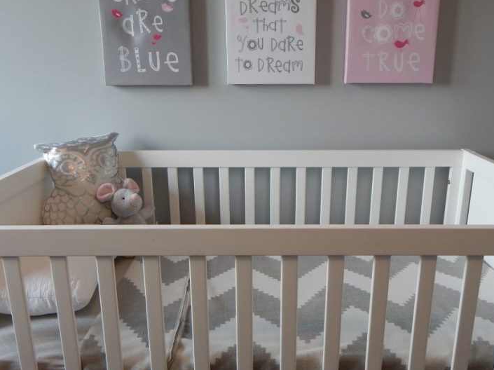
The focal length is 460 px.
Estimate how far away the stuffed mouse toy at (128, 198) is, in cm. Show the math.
Opposite edges: (97, 188), (151, 221)
True span ≈ 20.7 cm
Span in pixels = √((151 - 97)² + (221 - 188)²) = 63 px
Depth = focal length · true span / span in pixels = 460 · 20.7 / 63 = 151.1 cm
